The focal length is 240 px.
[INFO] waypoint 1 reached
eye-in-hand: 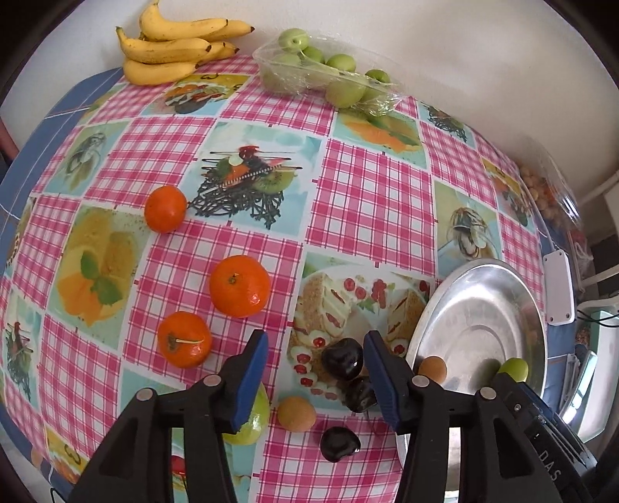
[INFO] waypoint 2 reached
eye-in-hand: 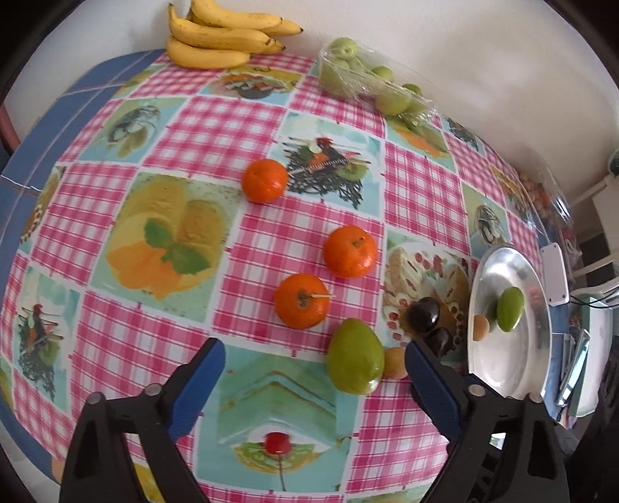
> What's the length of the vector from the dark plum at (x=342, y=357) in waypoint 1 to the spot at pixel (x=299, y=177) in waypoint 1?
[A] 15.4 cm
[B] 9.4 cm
A
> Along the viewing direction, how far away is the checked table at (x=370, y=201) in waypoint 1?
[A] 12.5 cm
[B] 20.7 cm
B
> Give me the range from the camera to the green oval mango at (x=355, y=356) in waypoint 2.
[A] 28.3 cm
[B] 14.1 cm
B
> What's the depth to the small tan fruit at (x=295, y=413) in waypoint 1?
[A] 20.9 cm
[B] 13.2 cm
B
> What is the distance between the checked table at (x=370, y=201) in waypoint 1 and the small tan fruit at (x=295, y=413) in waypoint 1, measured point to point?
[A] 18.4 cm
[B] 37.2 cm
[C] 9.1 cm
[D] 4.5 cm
A
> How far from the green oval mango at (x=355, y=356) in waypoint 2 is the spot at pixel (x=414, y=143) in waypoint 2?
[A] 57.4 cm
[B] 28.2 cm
B
